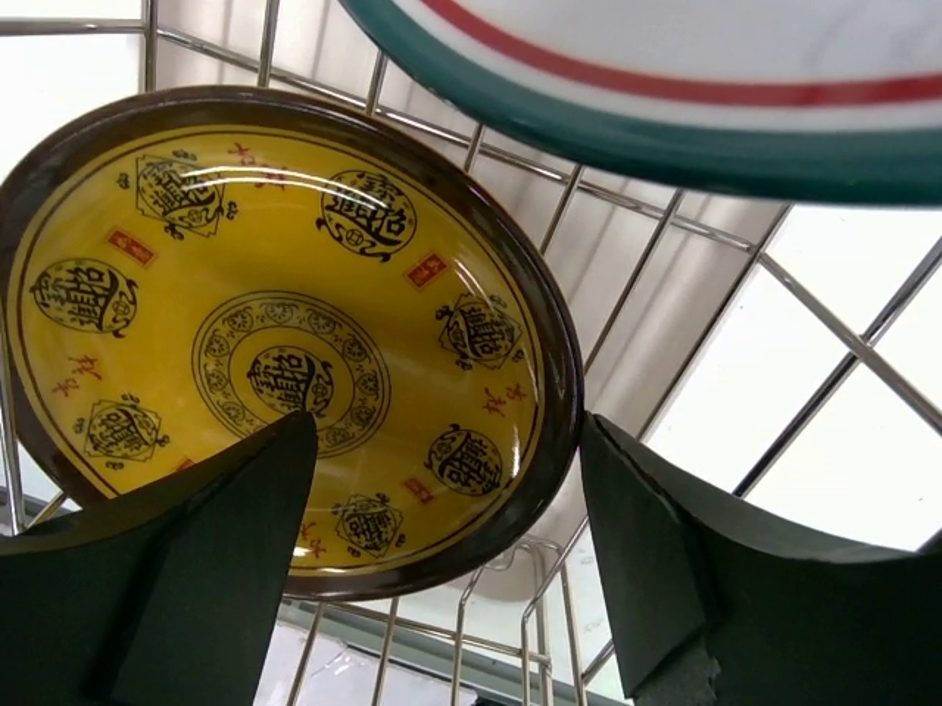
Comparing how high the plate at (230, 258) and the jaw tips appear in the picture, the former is higher.
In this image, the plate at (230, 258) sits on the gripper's left.
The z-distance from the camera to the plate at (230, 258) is 13.7 centimeters.
